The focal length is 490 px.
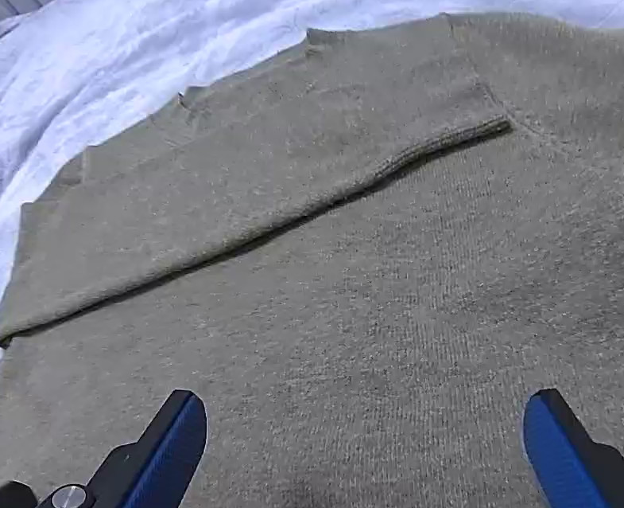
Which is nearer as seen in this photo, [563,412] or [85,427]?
[563,412]

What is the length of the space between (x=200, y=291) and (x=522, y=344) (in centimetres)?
16.1

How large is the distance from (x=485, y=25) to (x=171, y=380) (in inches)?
11.16

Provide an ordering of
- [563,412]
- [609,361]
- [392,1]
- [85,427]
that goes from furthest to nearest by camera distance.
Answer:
[392,1], [85,427], [609,361], [563,412]

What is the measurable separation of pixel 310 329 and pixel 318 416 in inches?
1.57

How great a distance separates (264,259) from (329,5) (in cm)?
25.3

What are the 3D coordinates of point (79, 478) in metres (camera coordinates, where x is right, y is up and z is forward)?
(-0.111, -0.102, 0.194)

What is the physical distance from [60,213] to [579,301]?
395mm

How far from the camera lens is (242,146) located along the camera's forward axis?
0.32 m

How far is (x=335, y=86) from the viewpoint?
1.029 ft

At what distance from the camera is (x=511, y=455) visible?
0.13m

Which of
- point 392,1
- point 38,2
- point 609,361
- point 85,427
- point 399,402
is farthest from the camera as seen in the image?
point 38,2

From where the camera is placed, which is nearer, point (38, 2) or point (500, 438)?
point (500, 438)

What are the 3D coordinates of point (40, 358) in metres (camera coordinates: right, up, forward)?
(-0.179, -0.066, 0.279)

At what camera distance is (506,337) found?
0.16 meters

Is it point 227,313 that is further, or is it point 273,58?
point 273,58

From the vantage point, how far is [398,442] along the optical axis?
0.493ft

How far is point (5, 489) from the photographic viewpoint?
138 millimetres

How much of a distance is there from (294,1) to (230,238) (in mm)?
289

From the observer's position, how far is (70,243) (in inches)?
13.68

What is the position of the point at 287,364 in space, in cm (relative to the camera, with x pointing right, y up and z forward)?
(-1.0, -4.4, 19.3)

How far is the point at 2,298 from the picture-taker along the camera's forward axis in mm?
352

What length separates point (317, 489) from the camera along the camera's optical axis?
0.15 meters
